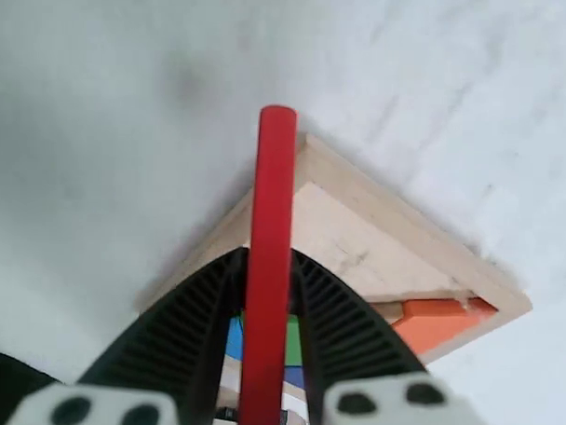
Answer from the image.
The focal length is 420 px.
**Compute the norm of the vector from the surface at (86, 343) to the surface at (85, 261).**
The surface at (86, 343) and the surface at (85, 261) sit about 63 mm from each other.

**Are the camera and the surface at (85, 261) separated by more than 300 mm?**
nope

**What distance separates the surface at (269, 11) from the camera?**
From the lens, the surface at (269, 11) is about 118 mm away.

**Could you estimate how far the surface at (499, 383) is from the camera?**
Looking through the camera, the surface at (499, 383) is about 214 mm away.

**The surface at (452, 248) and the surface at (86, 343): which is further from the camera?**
Between the surface at (452, 248) and the surface at (86, 343), the object deeper in the scene is the surface at (86, 343).

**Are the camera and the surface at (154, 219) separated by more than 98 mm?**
yep

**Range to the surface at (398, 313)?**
The surface at (398, 313) sits 169 mm from the camera.

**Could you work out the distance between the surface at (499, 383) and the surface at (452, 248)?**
Measured in 3D, the distance from the surface at (499, 383) to the surface at (452, 248) is 110 mm.

